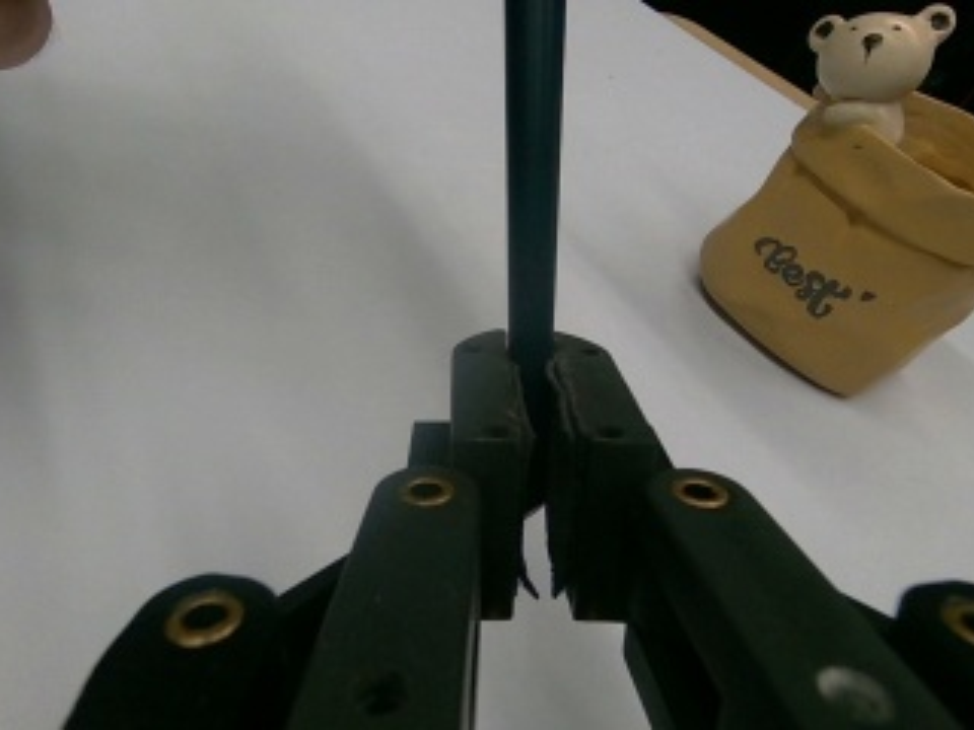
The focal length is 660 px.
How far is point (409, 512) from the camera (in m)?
0.068
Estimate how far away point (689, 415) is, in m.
0.202
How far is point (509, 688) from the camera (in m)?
0.134
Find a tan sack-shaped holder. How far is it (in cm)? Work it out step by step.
Position in the image: (856, 260)
Opposite edges: (789, 153), (970, 308)
Span in the image = √((970 - 789)² + (308 - 153)²) = 238 px
Physical span ≈ 7.0 cm
Distance = focal length × physical span / span in the image = 660 × 7.0 / 238 = 19.4 cm
